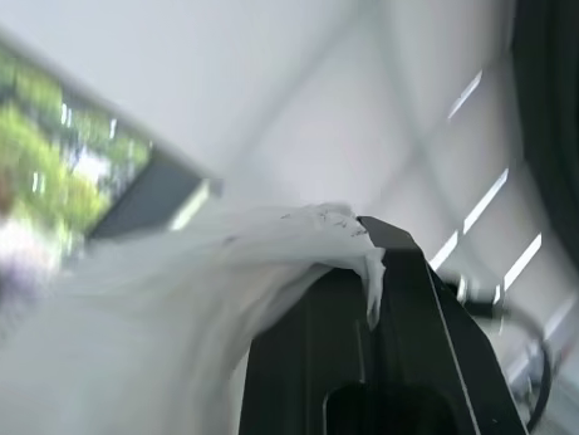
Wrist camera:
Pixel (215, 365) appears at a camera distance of 0.085 m.
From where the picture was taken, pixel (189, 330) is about 0.088 m away.
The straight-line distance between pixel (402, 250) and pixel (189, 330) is 0.040 m.
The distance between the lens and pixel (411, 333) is 0.064 m.
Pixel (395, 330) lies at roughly 0.065 m from the camera.
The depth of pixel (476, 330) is 0.067 m.
